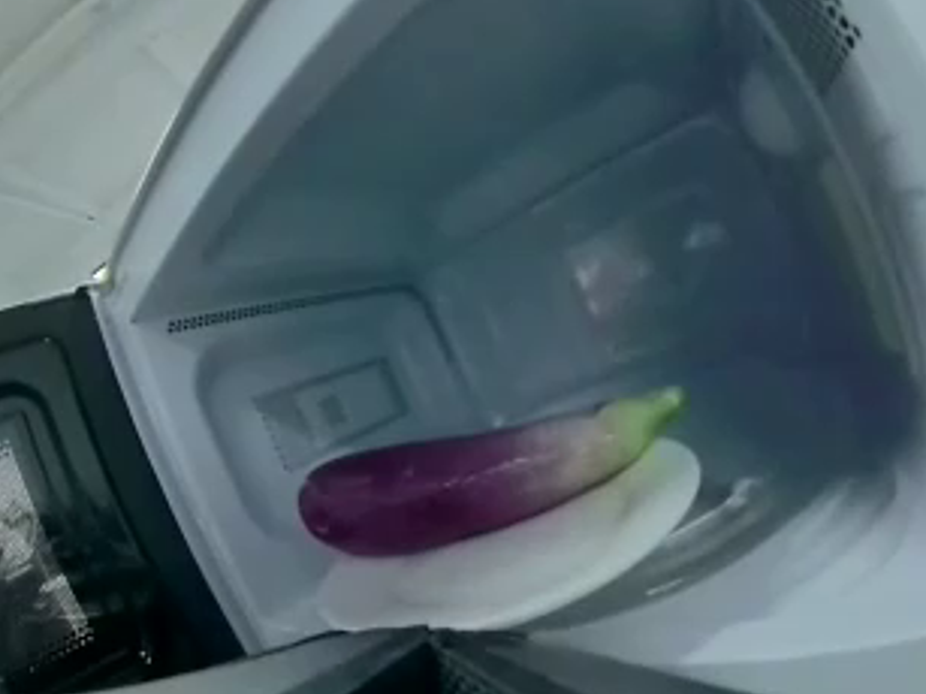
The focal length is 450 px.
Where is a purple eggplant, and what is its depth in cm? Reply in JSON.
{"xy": [408, 499], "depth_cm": 16.4}
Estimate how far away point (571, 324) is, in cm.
34.6
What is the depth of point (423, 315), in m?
0.396
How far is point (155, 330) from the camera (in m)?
0.216
